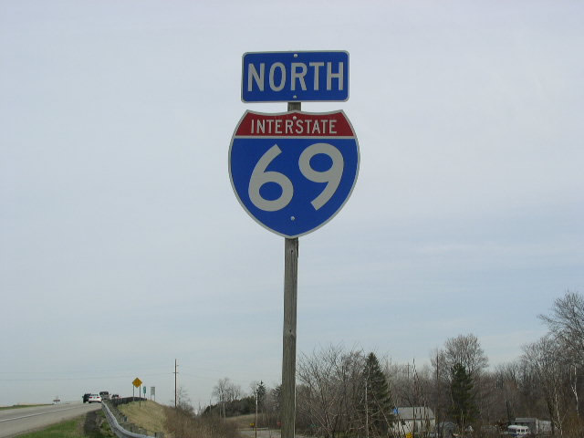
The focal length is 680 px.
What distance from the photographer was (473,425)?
8.00m

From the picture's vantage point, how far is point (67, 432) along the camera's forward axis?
21156 mm

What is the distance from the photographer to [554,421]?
9.64 metres

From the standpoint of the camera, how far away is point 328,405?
8.13 metres

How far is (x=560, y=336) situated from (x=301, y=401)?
5252 centimetres

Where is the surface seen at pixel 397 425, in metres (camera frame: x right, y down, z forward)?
(1.09, 2.15, 7.07)

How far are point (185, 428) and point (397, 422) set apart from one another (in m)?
28.6

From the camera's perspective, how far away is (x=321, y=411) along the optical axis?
8.22 m

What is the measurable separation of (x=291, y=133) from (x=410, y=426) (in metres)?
4.20

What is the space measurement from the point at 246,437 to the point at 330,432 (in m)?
42.0

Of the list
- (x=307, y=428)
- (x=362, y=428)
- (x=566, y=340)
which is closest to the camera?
(x=362, y=428)

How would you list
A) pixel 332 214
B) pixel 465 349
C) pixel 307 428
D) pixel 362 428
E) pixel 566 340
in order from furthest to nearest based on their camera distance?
pixel 465 349
pixel 566 340
pixel 307 428
pixel 362 428
pixel 332 214

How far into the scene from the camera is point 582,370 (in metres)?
56.1

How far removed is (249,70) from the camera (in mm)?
4824

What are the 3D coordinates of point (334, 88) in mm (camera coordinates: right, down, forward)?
(294, -907, 4715)

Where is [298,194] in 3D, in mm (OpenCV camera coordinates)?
(45, -158, 4457)

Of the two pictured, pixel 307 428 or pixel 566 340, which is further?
pixel 566 340

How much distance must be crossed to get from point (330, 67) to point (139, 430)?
11440 millimetres

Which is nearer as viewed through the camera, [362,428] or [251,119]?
[251,119]

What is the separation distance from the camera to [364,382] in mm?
7832

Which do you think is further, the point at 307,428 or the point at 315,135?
the point at 307,428

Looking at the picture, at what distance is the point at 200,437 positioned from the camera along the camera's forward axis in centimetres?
2717

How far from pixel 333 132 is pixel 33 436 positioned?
1815 centimetres
